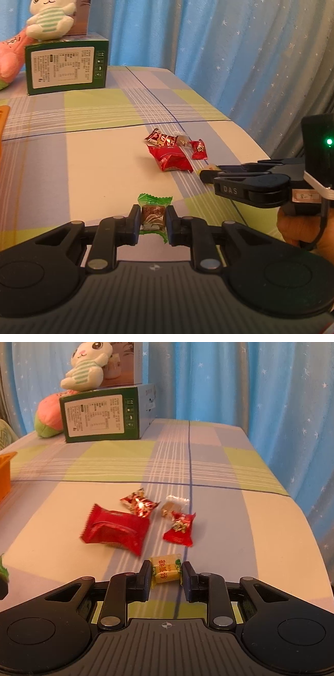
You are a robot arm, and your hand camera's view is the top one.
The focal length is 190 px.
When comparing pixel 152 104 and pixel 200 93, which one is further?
pixel 200 93

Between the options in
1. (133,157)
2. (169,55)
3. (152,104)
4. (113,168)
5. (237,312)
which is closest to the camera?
(237,312)

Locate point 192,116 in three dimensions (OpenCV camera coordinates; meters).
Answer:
(0.059, -0.114, 0.425)

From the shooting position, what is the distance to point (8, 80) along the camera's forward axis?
1.090 feet

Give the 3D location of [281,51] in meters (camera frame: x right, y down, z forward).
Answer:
(0.583, -0.565, 0.700)

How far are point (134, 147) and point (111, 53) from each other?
0.535 meters

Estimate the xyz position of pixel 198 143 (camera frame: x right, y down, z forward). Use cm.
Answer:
(5.3, -3.9, 31.9)

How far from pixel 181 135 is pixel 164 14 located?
560 millimetres

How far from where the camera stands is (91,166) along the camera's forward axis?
0.836 feet

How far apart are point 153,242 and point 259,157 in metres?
0.291

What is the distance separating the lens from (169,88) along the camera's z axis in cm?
52.8

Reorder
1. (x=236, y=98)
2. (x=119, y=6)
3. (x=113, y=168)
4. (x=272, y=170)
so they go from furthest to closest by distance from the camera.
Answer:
(x=236, y=98), (x=119, y=6), (x=113, y=168), (x=272, y=170)

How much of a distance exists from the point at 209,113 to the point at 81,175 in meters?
0.346

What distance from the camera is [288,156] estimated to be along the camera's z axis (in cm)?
113.1

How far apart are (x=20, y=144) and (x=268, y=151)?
118.4cm

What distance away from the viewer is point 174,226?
0.102 m

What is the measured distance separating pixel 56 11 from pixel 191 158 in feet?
1.465

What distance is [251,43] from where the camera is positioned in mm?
676

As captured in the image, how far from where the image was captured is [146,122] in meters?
0.362

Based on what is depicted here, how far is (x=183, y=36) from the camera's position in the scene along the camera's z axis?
640 millimetres

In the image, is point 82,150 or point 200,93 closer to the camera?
point 82,150

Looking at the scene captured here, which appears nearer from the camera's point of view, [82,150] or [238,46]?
[82,150]

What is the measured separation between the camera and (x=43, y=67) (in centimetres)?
32.5
